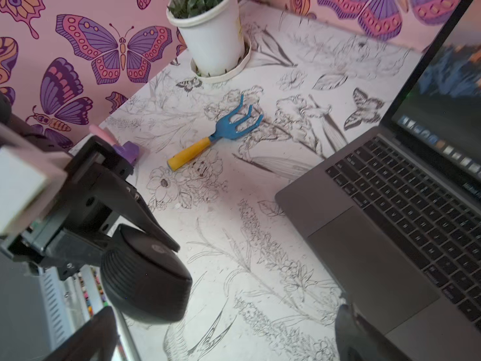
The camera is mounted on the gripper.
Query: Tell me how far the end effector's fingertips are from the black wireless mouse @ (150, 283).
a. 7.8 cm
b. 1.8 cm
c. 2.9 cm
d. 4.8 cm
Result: d.
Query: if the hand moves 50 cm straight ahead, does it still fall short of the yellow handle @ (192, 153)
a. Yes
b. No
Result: b.
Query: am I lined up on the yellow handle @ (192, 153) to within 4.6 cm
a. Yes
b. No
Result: b.
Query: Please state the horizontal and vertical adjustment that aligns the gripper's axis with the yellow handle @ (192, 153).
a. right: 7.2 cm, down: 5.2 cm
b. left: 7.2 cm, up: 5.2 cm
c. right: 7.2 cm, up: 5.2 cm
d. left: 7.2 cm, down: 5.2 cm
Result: d.
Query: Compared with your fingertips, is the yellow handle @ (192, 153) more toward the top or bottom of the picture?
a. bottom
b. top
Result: b.
